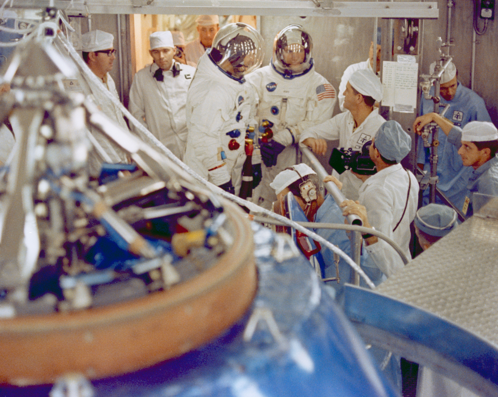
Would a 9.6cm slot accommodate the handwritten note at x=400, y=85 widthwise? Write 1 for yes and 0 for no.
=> 0
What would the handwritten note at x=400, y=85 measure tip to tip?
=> 30cm.
